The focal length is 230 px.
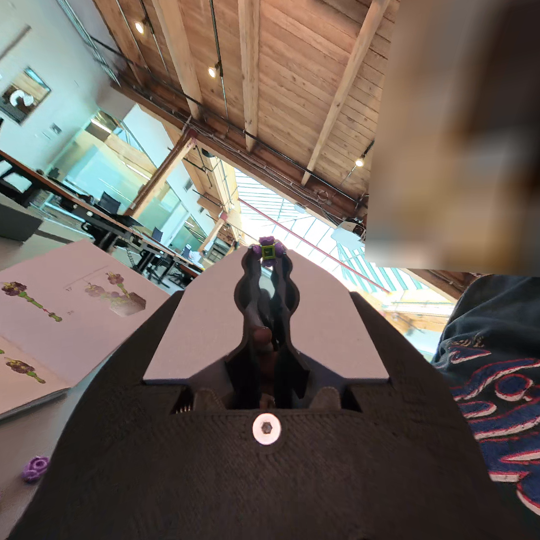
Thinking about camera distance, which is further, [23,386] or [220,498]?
[23,386]

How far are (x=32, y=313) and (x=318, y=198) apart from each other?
4750mm

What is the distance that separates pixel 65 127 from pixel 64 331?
6.256 metres

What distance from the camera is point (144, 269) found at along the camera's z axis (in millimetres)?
4302

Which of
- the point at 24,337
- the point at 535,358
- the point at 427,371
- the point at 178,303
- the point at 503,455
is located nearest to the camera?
the point at 427,371

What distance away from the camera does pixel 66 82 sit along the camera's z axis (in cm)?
399.1

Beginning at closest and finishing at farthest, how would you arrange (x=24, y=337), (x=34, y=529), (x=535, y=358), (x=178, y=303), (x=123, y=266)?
(x=34, y=529) → (x=178, y=303) → (x=535, y=358) → (x=24, y=337) → (x=123, y=266)

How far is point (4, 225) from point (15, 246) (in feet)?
0.105

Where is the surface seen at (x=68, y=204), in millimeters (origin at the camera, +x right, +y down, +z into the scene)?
(-1762, -573, 2019)

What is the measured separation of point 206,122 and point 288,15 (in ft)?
8.732

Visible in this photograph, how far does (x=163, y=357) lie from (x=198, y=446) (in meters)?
0.029

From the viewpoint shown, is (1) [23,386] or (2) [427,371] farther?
(1) [23,386]

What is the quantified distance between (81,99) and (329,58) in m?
4.633

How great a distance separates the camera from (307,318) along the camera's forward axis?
0.082 meters

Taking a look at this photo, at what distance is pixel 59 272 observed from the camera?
8.22 inches

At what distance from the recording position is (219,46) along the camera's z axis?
3.163 m

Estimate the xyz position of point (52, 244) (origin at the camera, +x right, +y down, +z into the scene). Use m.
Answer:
(-0.445, -0.052, 0.472)

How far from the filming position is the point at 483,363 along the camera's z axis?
16.7 centimetres

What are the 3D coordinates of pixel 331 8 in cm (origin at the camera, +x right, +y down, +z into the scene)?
(56.8, -242.0, 214.9)

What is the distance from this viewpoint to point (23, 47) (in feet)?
10.906

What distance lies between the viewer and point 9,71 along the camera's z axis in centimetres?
334.8

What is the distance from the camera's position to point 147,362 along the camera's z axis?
0.067 metres

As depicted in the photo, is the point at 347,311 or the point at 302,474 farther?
the point at 347,311
